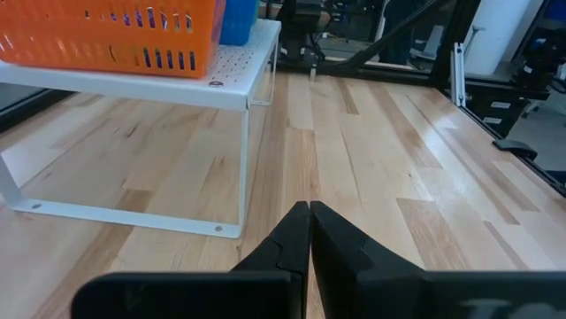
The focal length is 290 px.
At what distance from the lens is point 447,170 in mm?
392

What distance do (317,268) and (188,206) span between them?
0.732 feet

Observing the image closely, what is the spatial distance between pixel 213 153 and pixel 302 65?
1.333ft

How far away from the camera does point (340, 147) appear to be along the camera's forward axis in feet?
1.363

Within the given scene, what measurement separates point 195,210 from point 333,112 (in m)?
0.319

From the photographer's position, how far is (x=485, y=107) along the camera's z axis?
720 mm

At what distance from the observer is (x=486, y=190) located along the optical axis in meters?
0.363

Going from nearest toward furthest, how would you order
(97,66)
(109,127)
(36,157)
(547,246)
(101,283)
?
(101,283)
(97,66)
(547,246)
(36,157)
(109,127)

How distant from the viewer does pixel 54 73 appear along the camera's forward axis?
0.182 metres

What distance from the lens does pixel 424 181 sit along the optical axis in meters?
0.366

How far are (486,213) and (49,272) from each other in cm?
42.6

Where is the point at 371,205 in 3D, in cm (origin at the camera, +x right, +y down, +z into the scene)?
(9.6, 4.7, 31.7)

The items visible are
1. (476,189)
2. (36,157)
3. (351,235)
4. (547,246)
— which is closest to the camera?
(351,235)

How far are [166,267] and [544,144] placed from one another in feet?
10.425

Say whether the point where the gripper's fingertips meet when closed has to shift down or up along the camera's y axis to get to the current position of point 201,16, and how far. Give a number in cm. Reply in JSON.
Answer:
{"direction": "up", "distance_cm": 10.5}

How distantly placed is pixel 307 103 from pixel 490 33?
354.9 cm

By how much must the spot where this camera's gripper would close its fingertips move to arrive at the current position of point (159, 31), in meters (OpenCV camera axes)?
(-0.086, -0.098, 0.062)

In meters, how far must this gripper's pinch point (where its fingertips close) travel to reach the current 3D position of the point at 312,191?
0.218

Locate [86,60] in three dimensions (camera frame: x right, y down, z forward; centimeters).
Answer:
(-13.0, -6.6, 18.5)

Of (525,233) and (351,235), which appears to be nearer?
(351,235)

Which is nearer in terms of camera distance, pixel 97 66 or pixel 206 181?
pixel 97 66

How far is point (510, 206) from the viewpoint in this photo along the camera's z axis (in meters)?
0.341

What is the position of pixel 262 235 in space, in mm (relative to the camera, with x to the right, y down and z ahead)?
(-21, 68, 266)

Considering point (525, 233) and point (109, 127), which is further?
point (109, 127)

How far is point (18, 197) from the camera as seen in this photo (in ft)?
0.859

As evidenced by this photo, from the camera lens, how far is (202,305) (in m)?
0.036

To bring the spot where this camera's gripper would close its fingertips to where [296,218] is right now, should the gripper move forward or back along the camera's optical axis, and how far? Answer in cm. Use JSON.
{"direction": "back", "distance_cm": 2.2}
